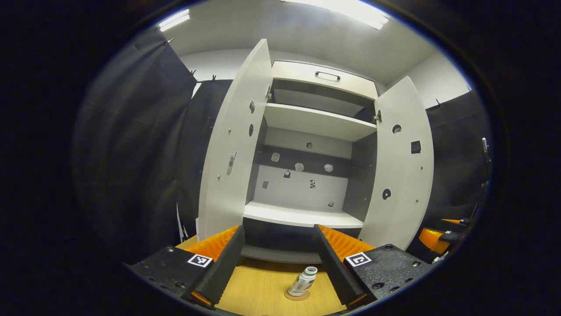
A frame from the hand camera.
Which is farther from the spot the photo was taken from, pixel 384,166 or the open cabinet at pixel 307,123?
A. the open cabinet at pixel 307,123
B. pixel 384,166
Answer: A
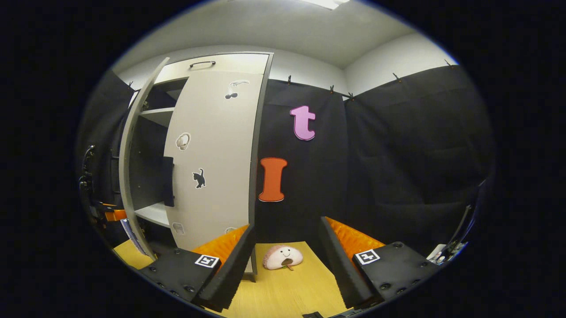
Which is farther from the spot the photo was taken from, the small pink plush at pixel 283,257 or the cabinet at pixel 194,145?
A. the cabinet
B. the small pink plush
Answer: B
